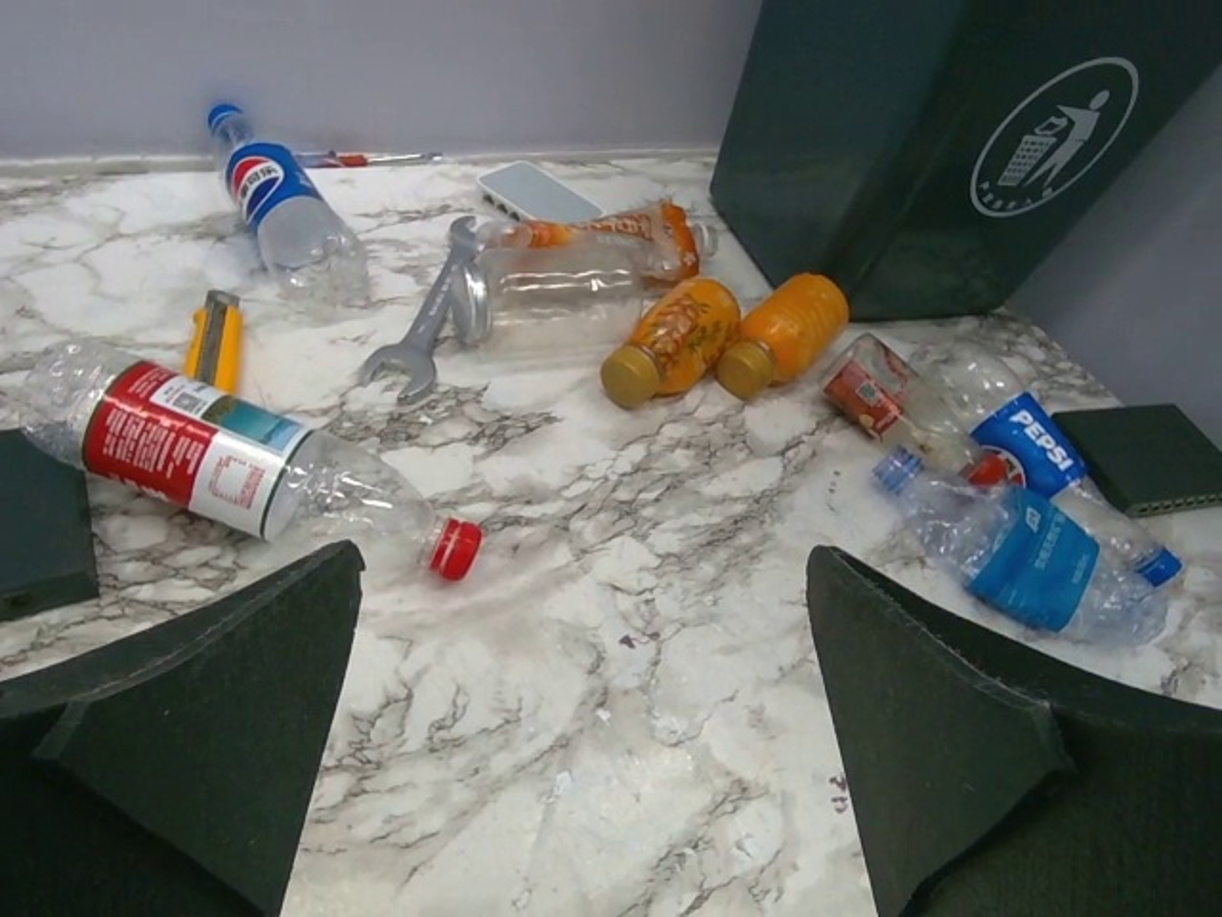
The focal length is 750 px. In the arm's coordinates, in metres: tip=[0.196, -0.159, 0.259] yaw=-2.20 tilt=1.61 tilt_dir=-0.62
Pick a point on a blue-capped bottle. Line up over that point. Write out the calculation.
Blue-capped bottle: at (312, 253)
Spot straight below the gripper: (471, 878)
Error right in the image ≈ -0.160 m
Error up in the image ≈ 0.366 m
Image right, in the arm's axes = (cos(yaw), sin(yaw)) = (cos(-2.20), sin(-2.20)) = (-0.589, -0.808)
Image up, in the arm's axes = (-sin(yaw), cos(yaw)) = (0.808, -0.589)
Move = error right · image right + error up · image up = -0.160 · (-0.589, -0.808) + 0.366 · (0.808, -0.589) = (0.390, -0.086) m
Goal = tip + move = (0.196, -0.159) + (0.390, -0.086) = (0.586, -0.245) m
Distance to move = √(0.390² + (-0.086)²) = 0.399 m
Lined up before the move (within 0.02 m)? 0.399 ≥ 0.02, so no
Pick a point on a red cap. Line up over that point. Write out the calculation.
Red cap: at (461, 539)
Spot straight below the gripper: (471, 878)
Error right in the image ≈ -0.028 m
Error up in the image ≈ 0.152 m
Image right, in the arm's axes = (cos(yaw), sin(yaw)) = (cos(-2.20), sin(-2.20)) = (-0.589, -0.808)
Image up, in the arm's axes = (-sin(yaw), cos(yaw)) = (0.808, -0.589)
Move = error right · image right + error up · image up = -0.028 · (-0.589, -0.808) + 0.152 · (0.808, -0.589) = (0.139, -0.067) m
Goal = tip + move = (0.196, -0.159) + (0.139, -0.067) = (0.335, -0.226) m
Distance to move = √(0.139² + (-0.067)²) = 0.154 m
Lined up before the move (within 0.02 m)? 0.154 ≥ 0.02, so no
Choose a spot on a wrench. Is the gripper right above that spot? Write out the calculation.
Wrench: at (409, 354)
Spot straight below the gripper: (471, 878)
Error right in the image ≈ -0.084 m
Error up in the image ≈ 0.317 m
Image right, in the arm's axes = (cos(yaw), sin(yaw)) = (cos(-2.20), sin(-2.20)) = (-0.589, -0.808)
Image up, in the arm's axes = (-sin(yaw), cos(yaw)) = (0.808, -0.589)
Move = error right · image right + error up · image up = -0.084 · (-0.589, -0.808) + 0.317 · (0.808, -0.589) = (0.306, -0.119) m
Goal = tip + move = (0.196, -0.159) + (0.306, -0.119) = (0.502, -0.278) m
Distance to move = √(0.306² + (-0.119)²) = 0.328 m
Lined up (within 0.02 m)? 0.328 ≥ 0.02, so no
